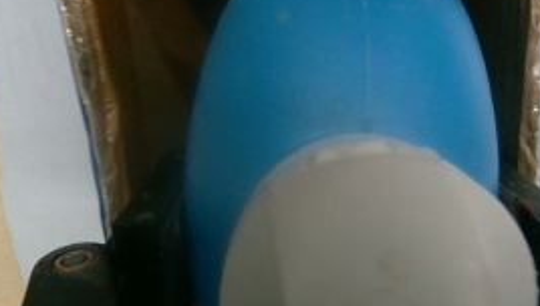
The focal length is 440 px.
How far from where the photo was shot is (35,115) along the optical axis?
0.880ft

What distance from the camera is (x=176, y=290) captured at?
7.5 cm

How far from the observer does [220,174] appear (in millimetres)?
70

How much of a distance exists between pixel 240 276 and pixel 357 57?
0.116 feet

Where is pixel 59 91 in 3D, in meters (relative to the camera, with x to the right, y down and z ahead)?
(-0.126, -0.037, 0.264)

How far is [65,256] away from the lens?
7.2cm

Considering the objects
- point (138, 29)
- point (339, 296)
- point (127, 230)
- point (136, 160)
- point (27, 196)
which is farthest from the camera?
point (27, 196)

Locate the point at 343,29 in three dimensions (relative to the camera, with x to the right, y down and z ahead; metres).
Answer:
(0.011, -0.019, 0.065)

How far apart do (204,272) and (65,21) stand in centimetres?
6.0

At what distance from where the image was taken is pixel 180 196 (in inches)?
3.15

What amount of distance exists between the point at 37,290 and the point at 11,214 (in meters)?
0.26

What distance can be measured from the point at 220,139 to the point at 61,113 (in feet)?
0.76

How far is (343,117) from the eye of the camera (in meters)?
0.06

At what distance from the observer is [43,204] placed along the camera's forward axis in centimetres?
28.1

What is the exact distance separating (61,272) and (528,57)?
96mm

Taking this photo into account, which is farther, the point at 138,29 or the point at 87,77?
the point at 138,29

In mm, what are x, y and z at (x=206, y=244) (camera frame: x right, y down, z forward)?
(-10, 15, 73)

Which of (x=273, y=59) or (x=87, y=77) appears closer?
(x=273, y=59)

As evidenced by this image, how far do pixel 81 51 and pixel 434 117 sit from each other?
2.86 inches

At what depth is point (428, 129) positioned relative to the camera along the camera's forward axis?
0.07 metres

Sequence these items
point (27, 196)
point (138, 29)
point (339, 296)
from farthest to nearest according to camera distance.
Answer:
point (27, 196) > point (138, 29) > point (339, 296)

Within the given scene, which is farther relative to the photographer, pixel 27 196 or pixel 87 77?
pixel 27 196

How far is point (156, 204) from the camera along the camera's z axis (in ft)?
0.25
